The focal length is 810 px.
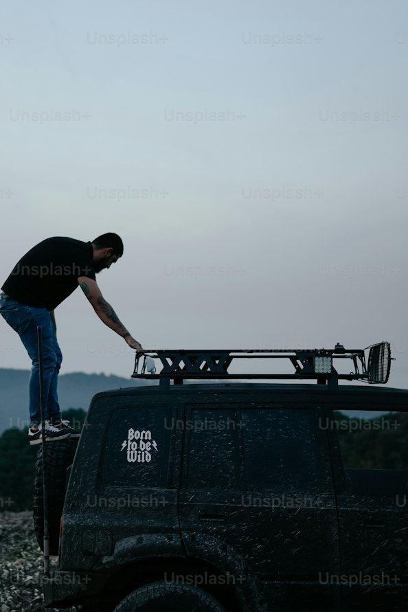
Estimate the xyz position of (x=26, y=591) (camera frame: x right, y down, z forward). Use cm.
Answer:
(-208, 336, 941)

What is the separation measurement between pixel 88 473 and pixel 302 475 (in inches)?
58.0

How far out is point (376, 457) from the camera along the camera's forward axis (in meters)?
14.3

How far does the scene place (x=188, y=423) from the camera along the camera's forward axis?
5.68 metres

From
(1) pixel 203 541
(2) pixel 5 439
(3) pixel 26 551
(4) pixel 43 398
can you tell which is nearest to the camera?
(1) pixel 203 541

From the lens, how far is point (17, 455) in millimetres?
26445

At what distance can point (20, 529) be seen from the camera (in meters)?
13.4

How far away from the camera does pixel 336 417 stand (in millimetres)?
5718

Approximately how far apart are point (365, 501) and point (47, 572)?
2272mm

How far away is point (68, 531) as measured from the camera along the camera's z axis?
552 centimetres

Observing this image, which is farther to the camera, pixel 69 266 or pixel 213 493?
pixel 69 266

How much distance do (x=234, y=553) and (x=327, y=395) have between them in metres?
1.25

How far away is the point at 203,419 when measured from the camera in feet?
18.6

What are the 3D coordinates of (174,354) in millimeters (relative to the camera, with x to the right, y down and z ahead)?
(-217, 356, 5818)

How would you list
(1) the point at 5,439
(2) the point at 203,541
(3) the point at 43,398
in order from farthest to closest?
(1) the point at 5,439 → (3) the point at 43,398 → (2) the point at 203,541

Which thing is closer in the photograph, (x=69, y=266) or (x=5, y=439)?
(x=69, y=266)

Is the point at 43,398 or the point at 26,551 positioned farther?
the point at 26,551

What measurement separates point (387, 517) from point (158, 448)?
1.60m

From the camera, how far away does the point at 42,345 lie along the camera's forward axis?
7042 millimetres

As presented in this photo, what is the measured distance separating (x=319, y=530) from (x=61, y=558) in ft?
5.79

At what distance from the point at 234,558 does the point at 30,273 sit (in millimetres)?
3202

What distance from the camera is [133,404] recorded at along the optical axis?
226 inches

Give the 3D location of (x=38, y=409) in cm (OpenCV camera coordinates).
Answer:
(-135, 84, 653)
